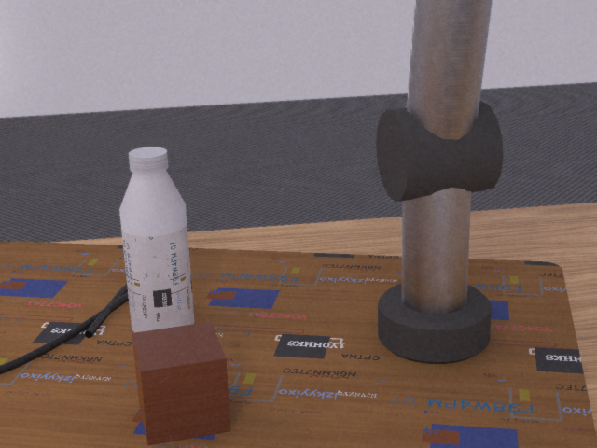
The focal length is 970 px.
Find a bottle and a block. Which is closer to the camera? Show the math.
Bottle: pixel (156, 245), depth ≈ 76.0 cm
Block: pixel (181, 383), depth ≈ 63.5 cm
Compare the depths: 63.5 < 76.0
Answer: block
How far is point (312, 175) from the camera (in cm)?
404.4
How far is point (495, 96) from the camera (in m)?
5.24
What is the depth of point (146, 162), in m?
0.75
